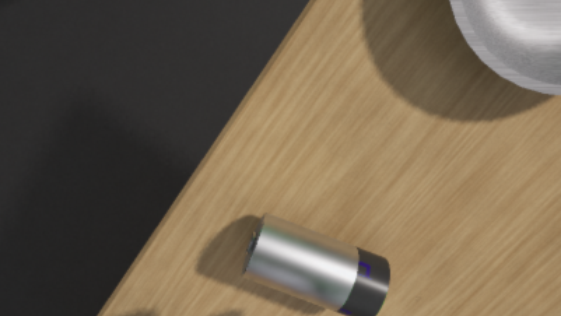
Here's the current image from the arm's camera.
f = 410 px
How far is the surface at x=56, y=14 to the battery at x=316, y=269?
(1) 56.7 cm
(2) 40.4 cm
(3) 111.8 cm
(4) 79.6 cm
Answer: (4) 79.6 cm
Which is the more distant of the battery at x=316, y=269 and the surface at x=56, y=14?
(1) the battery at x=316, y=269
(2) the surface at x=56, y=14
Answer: (2) the surface at x=56, y=14
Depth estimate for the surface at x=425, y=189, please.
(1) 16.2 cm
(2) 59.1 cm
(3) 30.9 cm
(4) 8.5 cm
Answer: (1) 16.2 cm
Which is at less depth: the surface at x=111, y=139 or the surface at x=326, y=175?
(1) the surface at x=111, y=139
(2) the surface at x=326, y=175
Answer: (2) the surface at x=326, y=175
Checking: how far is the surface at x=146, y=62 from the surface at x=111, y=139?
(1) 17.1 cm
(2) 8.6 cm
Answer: (1) 17.1 cm
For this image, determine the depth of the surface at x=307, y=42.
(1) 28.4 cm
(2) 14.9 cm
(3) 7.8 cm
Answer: (2) 14.9 cm
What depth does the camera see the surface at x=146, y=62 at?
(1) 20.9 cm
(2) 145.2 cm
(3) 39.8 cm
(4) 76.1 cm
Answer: (4) 76.1 cm
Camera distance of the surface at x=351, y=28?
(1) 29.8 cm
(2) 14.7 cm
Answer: (2) 14.7 cm
